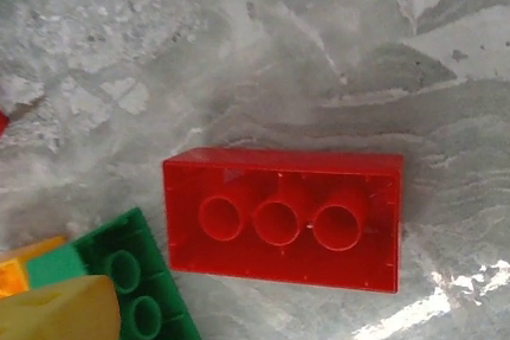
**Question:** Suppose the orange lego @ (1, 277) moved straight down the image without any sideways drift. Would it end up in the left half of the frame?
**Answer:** yes

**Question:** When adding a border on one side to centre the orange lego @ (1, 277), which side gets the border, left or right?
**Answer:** left

